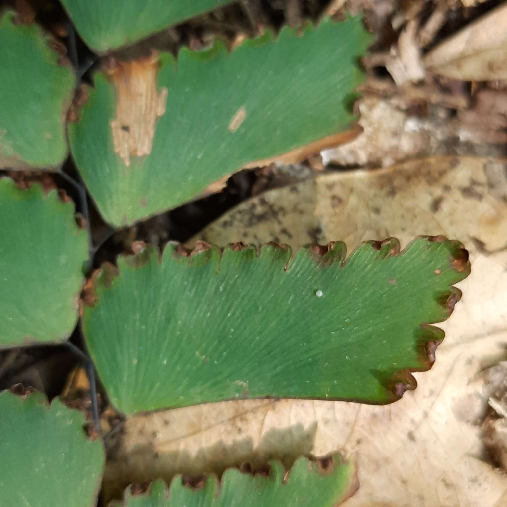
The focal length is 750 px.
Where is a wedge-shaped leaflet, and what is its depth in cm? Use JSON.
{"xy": [268, 322], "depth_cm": 4.8}
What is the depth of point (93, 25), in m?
0.049
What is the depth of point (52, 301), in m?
0.048
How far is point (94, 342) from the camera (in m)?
0.048
